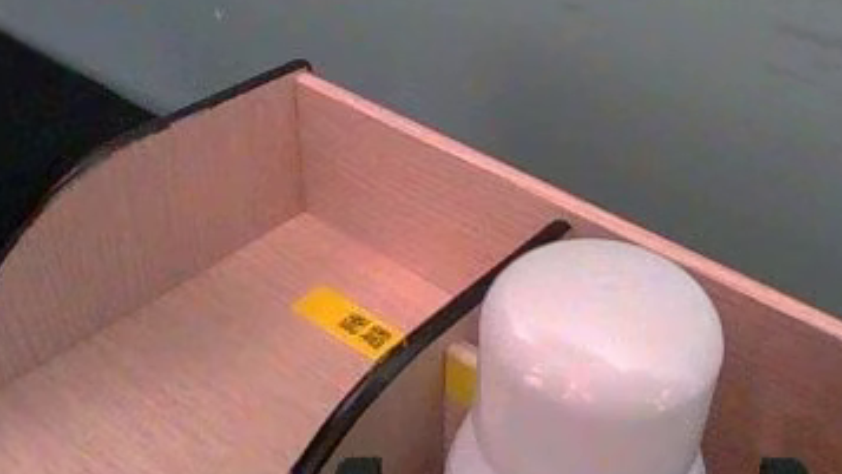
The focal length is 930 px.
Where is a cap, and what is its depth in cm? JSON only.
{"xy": [597, 333], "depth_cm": 12.6}
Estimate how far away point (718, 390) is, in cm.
24.3
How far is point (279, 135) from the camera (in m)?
0.30
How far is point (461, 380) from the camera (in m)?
0.22
